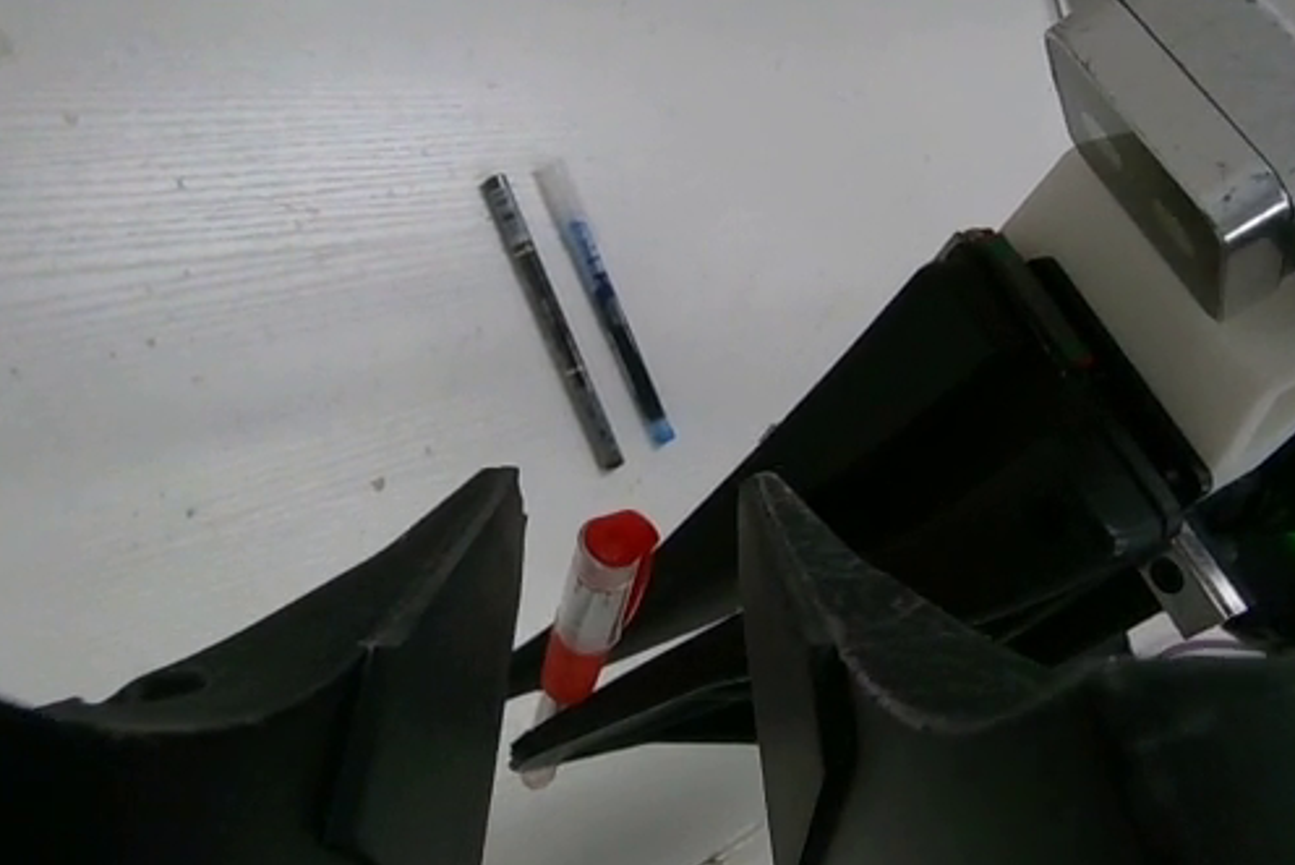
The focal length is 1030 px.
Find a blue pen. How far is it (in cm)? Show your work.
Pixel: (560, 194)
Edge pixels: (547, 166), (666, 443)
Apparent size = sqrt((666 - 547)^2 + (443 - 166)^2) = 301 px
True size: about 14.0 cm
Depth = focal length * true size / apparent size = 1030 * 14.0 / 301 = 47.9 cm
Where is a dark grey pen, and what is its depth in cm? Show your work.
Pixel: (499, 199)
Edge pixels: (491, 179), (615, 467)
Apparent size = sqrt((615 - 491)^2 + (467 - 179)^2) = 314 px
True size: about 14.0 cm
Depth = focal length * true size / apparent size = 1030 * 14.0 / 314 = 45.9 cm
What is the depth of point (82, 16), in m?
0.37
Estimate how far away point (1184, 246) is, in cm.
14.6
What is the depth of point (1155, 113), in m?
0.13
